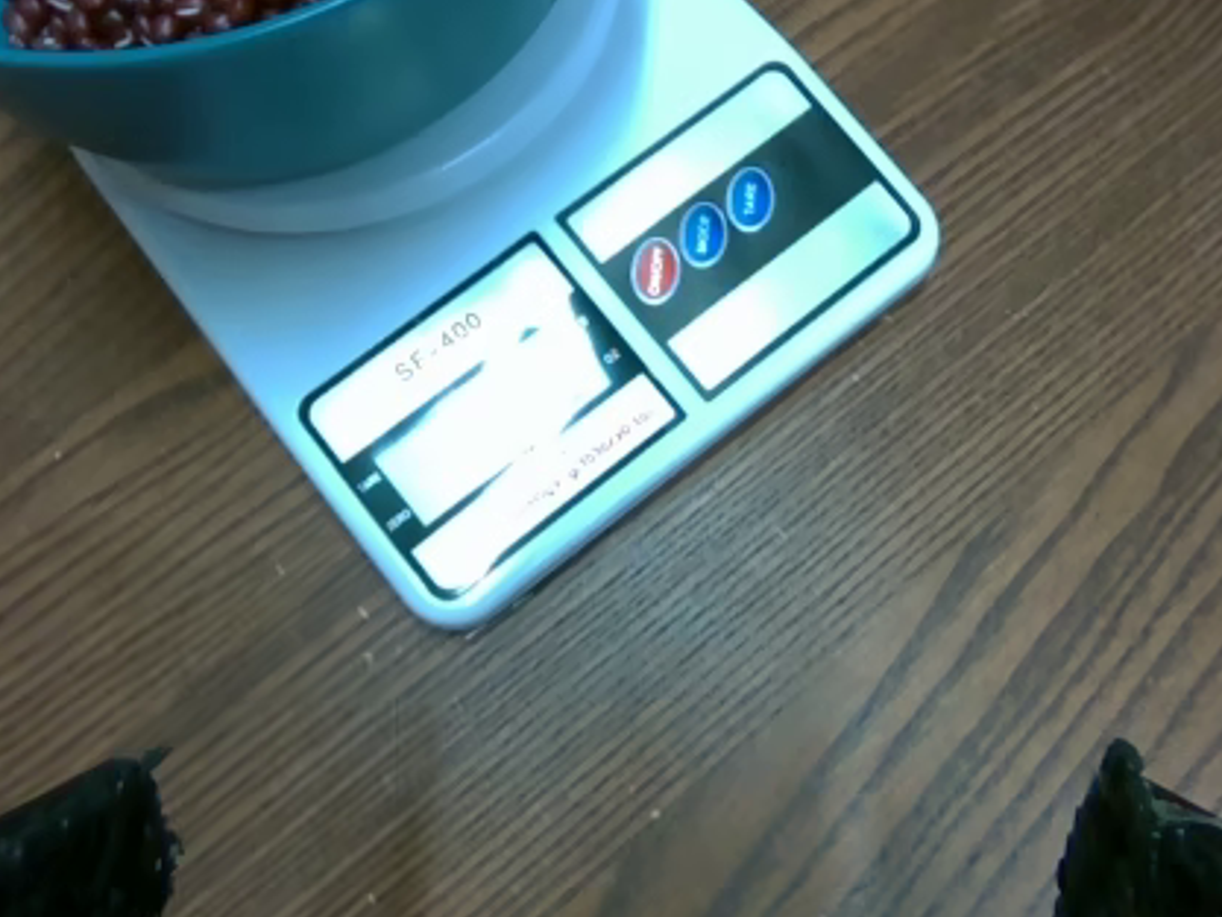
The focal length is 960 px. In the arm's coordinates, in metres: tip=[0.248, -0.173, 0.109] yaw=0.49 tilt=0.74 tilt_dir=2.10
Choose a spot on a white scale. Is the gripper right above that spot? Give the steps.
White scale: pixel (508, 312)
Where the gripper would land: (648, 784)
Offset right in the picture ≈ -0.032 m
Offset up in the picture ≈ 0.102 m
Picture right, in the arm's axes = (cos(yaw), sin(yaw)) = (cos(0.49), sin(0.49)) = (0.882, 0.471)
Picture up, in the arm's axes = (-sin(yaw), cos(yaw)) = (-0.471, 0.882)
Move = offset right × picture right + offset up × picture up = -0.032 × (0.882, 0.471) + 0.102 × (-0.471, 0.882) = (-0.076, 0.075) m
Goal = tip + move = (0.248, -0.173) + (-0.076, 0.075) = (0.172, -0.098) m
Length of the move = √((-0.076)² + 0.075²) = 0.107 m
Lined up (within 0.02 m)? 0.107 ≥ 0.02, so no
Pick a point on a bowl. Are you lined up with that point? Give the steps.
Bowl: pixel (268, 101)
Where the gripper would land: (648, 784)
Offset right in the picture ≈ -0.062 m
Offset up in the picture ≈ 0.110 m
Picture right, in the arm's axes = (cos(yaw), sin(yaw)) = (cos(0.49), sin(0.49)) = (0.882, 0.471)
Picture up, in the arm's axes = (-sin(yaw), cos(yaw)) = (-0.471, 0.882)
Move = offset right × picture right + offset up × picture up = -0.062 × (0.882, 0.471) + 0.110 × (-0.471, 0.882) = (-0.106, 0.068) m
Goal = tip + move = (0.248, -0.173) + (-0.106, 0.068) = (0.142, -0.105) m
Length of the move = √((-0.106)² + 0.068²) = 0.126 m
Lined up (within 0.02 m)? 0.126 ≥ 0.02, so no
